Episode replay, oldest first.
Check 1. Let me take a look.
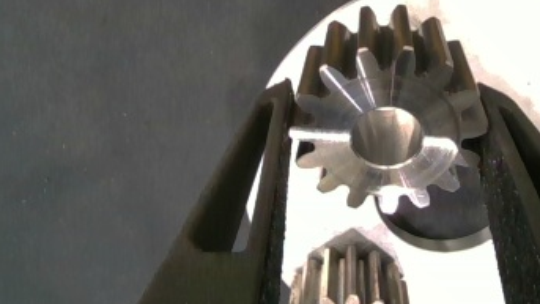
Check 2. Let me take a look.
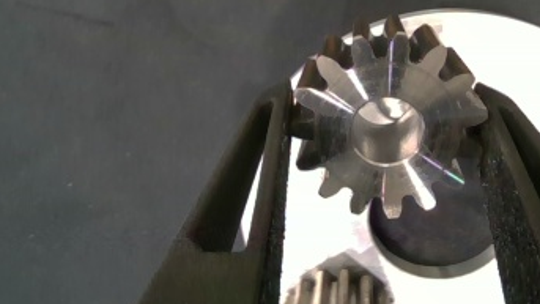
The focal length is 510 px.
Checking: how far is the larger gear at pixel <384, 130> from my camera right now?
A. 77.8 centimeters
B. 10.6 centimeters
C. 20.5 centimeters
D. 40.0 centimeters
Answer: B
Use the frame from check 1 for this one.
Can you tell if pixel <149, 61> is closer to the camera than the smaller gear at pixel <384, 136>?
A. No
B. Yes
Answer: A
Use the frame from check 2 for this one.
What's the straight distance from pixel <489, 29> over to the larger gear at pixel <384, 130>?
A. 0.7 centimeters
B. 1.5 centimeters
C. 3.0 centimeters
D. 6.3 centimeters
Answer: D
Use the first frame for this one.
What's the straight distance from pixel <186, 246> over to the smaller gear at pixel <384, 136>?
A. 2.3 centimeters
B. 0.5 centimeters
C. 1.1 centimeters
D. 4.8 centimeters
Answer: D
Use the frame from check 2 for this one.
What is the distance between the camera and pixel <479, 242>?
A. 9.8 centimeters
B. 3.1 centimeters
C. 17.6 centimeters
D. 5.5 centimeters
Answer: C
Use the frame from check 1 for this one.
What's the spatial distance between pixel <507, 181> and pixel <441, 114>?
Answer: 1.9 centimeters
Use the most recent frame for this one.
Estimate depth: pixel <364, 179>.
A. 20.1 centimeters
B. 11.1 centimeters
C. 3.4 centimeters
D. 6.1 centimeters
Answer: B
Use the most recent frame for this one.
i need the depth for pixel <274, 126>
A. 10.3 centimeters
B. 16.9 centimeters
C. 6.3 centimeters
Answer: A
